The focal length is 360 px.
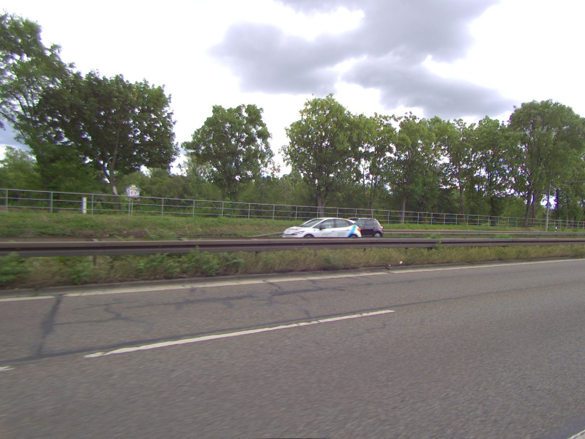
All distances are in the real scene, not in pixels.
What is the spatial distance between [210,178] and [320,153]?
33.5ft

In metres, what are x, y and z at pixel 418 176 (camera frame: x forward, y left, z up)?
(38.44, -13.44, 4.41)

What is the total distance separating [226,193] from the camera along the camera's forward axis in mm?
29657

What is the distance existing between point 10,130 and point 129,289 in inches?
913

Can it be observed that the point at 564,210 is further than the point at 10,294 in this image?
Yes

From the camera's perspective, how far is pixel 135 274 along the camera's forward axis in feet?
26.2

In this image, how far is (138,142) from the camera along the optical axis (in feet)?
94.0

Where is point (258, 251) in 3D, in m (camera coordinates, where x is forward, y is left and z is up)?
(9.93, 0.93, -0.85)

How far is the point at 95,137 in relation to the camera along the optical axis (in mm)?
25844

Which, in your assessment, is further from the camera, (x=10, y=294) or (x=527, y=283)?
(x=527, y=283)

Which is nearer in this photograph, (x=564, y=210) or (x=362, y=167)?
(x=362, y=167)

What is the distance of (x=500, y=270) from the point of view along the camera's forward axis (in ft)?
36.6

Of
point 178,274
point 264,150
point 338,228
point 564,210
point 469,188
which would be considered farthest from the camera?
point 564,210

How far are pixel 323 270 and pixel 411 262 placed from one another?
3663 millimetres

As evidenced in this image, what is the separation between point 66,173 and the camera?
2562 centimetres

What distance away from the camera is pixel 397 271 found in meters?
10.2

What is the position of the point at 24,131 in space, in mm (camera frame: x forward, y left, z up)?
(24236, 17917, 5660)

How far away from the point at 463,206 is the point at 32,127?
5261cm

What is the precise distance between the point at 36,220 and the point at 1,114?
8.61 meters

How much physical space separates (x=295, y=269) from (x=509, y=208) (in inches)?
2546

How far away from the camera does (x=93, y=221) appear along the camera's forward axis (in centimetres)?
2018

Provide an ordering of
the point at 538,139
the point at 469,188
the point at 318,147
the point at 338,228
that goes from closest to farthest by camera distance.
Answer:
the point at 338,228, the point at 318,147, the point at 538,139, the point at 469,188

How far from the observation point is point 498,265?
12530mm
